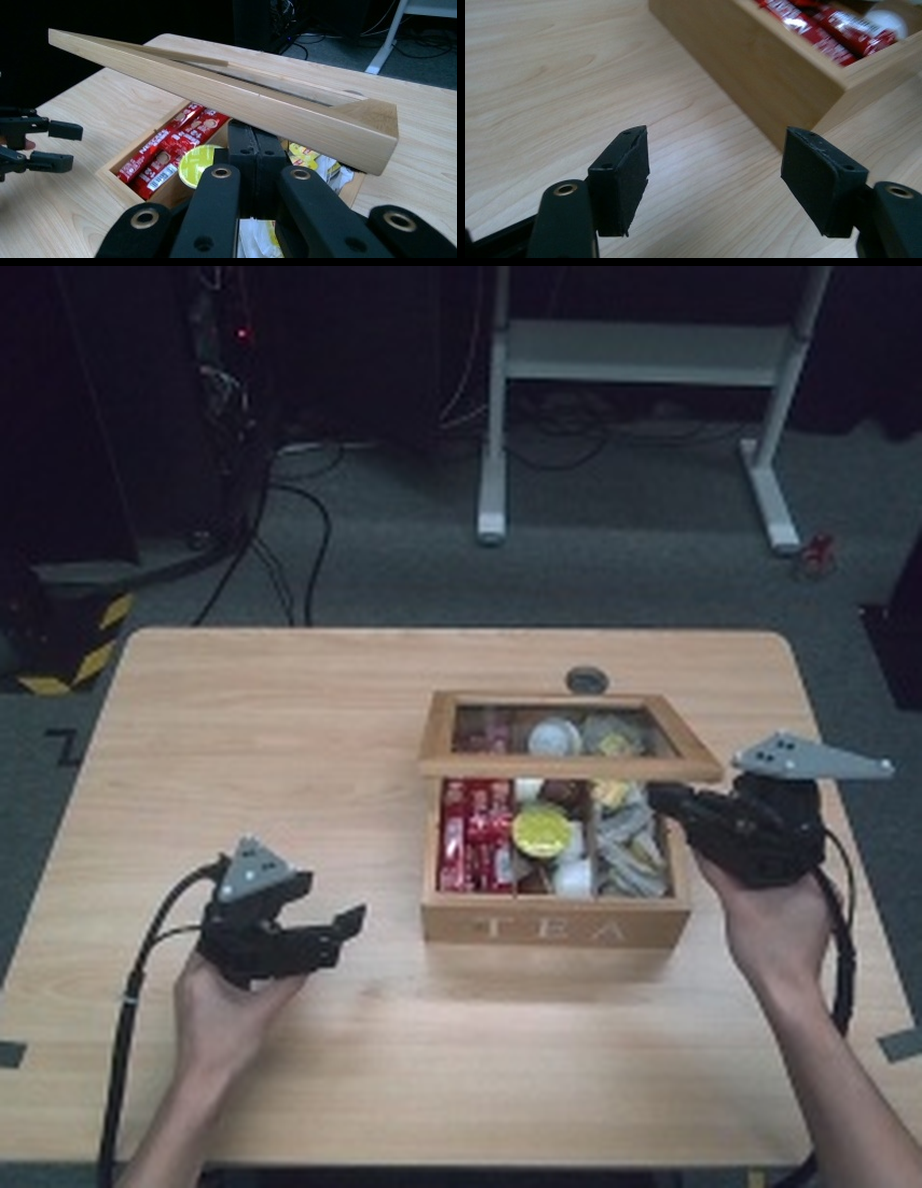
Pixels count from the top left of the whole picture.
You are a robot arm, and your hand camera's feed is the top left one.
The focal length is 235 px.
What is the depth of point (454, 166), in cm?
27.4
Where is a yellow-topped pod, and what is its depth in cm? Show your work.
Location: (196, 161)
Edges: (182, 182), (209, 144)
Span in pixels = sqrt((209 - 182)^2 + (182 - 144)^2) = 47 px
True span ≈ 4.8 cm
Distance = focal length * true span / span in pixels = 235 * 4.8 / 47 = 24.0 cm
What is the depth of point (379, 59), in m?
1.50
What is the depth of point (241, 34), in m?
1.77
